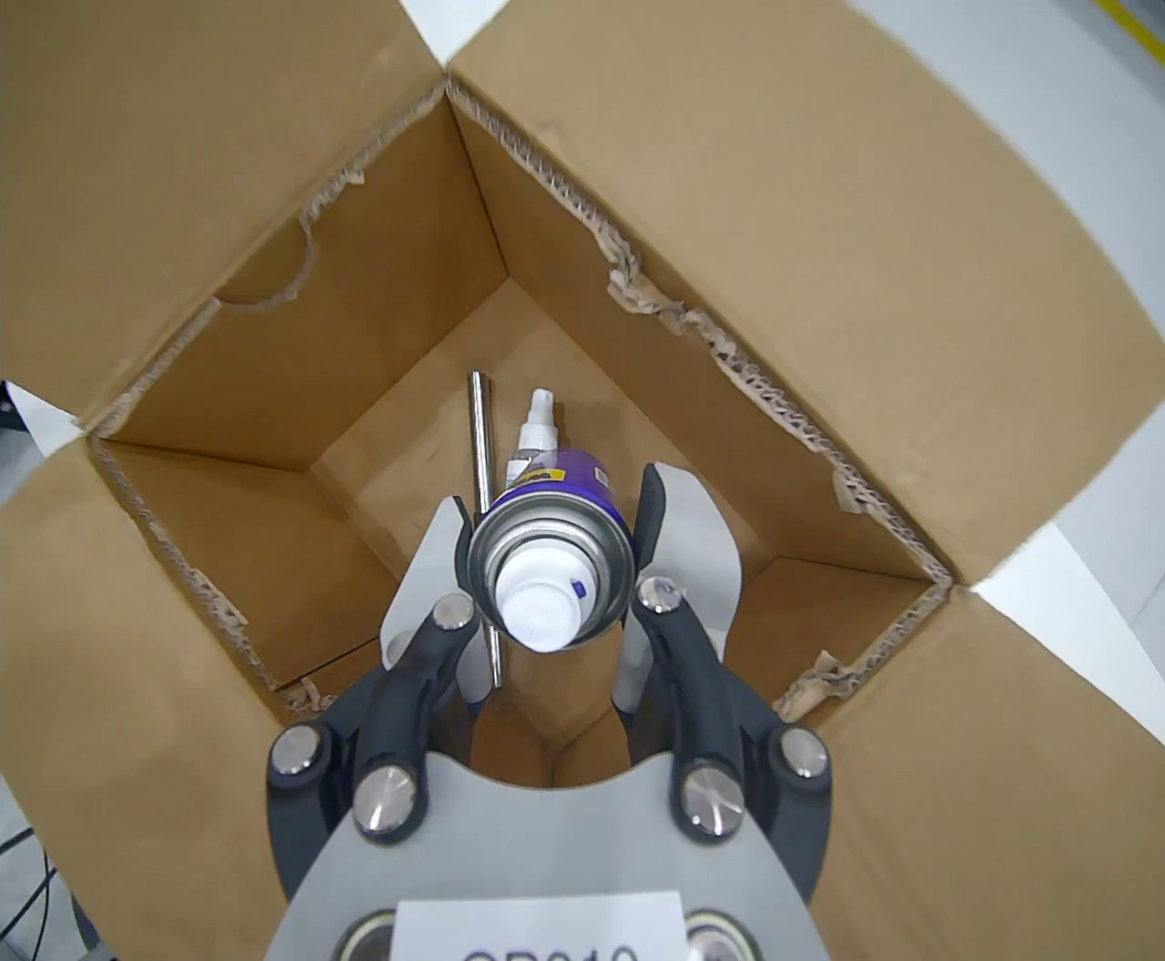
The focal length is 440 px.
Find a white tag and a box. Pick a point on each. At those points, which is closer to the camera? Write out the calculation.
White tag: pixel (604, 925), depth ≈ 4.9 cm
Box: pixel (770, 268), depth ≈ 17.2 cm
Depths: 4.9 < 17.2
Closer: white tag
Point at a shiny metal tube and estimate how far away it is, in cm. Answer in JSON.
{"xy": [479, 385], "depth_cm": 32.2}
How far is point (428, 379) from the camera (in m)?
0.338
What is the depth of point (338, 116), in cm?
17.8
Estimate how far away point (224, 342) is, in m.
0.209
